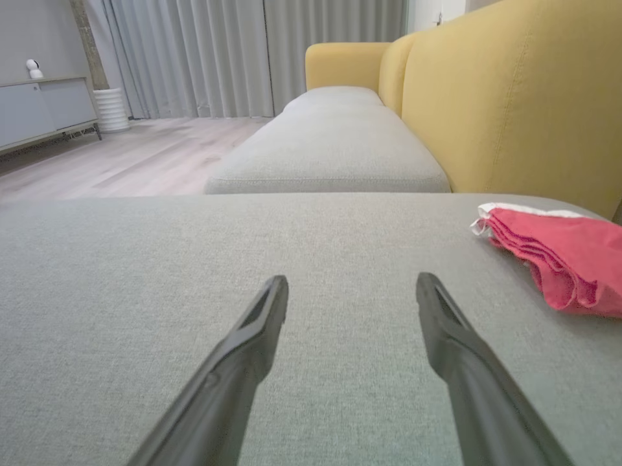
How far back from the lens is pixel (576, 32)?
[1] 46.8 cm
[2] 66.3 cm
1
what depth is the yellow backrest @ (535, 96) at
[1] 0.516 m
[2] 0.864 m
1
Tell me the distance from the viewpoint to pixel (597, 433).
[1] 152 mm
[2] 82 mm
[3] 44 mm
1
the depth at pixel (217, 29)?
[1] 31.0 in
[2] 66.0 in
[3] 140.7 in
3
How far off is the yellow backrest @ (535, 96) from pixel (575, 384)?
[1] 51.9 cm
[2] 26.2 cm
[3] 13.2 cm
1
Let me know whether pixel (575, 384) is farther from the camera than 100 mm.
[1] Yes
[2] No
1
